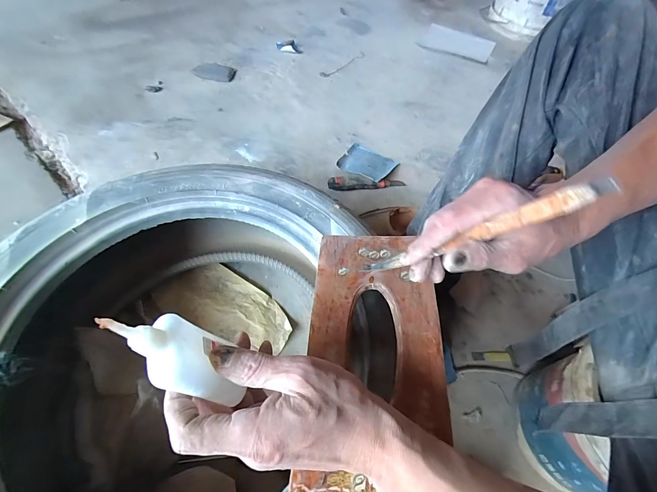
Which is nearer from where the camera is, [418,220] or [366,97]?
[418,220]

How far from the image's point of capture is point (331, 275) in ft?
1.131

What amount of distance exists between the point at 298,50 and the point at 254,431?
1274mm

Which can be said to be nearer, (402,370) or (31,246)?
(402,370)

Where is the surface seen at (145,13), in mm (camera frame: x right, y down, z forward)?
(-710, -903, 1251)

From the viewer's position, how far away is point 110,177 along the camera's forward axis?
78.1cm

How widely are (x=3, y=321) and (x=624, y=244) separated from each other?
0.706 metres

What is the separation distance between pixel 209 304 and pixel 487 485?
21.12 inches

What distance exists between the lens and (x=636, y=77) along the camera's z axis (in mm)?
329

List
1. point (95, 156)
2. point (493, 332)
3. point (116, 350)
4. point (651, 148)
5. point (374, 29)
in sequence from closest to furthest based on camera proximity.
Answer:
1. point (651, 148)
2. point (116, 350)
3. point (493, 332)
4. point (95, 156)
5. point (374, 29)

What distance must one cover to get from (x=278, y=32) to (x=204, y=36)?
272 mm

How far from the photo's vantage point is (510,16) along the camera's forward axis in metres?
1.307

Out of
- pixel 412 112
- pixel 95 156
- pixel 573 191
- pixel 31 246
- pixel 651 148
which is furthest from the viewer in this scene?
pixel 412 112

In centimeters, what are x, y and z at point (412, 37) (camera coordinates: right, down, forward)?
(32.6, -81.1, 125.4)

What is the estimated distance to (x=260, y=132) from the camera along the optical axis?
0.900 metres

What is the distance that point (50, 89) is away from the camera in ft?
3.106

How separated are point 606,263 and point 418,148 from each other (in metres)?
0.627

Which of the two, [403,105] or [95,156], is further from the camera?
[403,105]

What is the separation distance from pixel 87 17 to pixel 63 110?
1.879 ft

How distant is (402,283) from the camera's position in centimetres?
33.0

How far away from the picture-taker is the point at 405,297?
1.058 feet

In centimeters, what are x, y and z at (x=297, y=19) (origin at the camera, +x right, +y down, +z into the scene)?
(-12.4, -89.4, 127.2)

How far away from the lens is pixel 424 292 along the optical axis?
324 mm
